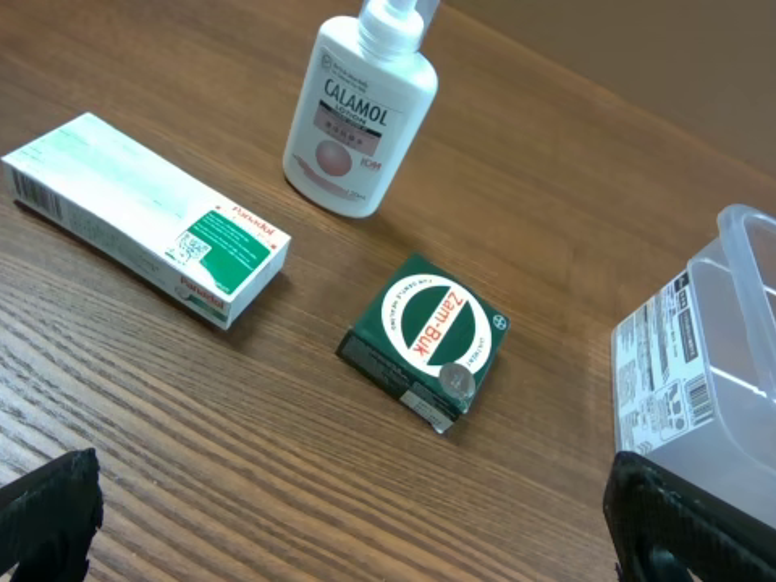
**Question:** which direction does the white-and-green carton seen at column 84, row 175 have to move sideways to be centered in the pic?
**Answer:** right

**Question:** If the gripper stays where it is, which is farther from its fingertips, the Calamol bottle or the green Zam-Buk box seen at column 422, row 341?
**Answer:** the Calamol bottle

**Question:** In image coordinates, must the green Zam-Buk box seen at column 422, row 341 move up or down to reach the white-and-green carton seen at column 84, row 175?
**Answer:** up

